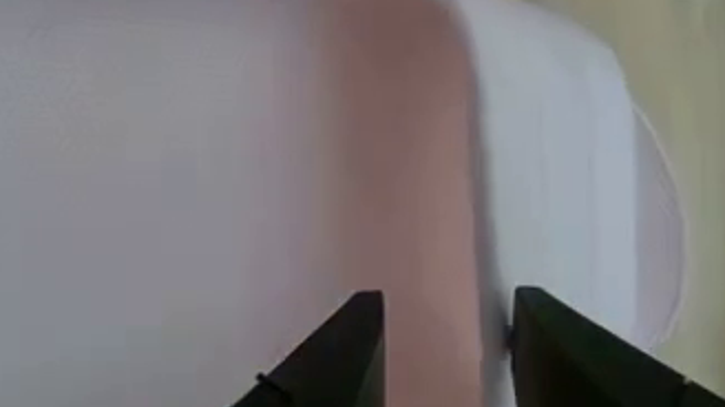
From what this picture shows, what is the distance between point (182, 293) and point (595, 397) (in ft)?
0.323

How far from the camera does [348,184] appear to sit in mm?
153

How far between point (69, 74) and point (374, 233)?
2.65 inches

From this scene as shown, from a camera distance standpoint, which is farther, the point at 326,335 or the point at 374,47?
the point at 374,47

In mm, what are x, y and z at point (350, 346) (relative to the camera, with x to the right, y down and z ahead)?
(-1, 17, 84)

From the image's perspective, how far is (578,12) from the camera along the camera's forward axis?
0.222 m

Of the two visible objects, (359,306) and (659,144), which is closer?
(359,306)

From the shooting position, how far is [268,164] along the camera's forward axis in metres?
0.153

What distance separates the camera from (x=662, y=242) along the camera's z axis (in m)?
0.239

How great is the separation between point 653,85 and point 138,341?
0.189 m

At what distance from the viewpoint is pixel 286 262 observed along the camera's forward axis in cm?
15.6

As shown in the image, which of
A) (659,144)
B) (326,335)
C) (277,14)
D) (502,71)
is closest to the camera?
(326,335)

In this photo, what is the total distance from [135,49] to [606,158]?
0.097 meters

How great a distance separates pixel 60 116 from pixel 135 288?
0.121ft

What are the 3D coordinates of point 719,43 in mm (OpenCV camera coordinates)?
(133, -60, 261)

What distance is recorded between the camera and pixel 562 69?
0.136m

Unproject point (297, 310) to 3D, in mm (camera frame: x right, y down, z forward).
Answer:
(-14, 24, 159)

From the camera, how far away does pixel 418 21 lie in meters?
0.129

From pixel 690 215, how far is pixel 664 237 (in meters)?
0.035

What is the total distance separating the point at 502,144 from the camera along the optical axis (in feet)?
0.382

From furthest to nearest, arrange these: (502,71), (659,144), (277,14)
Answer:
(659,144)
(277,14)
(502,71)

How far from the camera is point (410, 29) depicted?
0.437ft

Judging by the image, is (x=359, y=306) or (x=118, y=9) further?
(x=118, y=9)
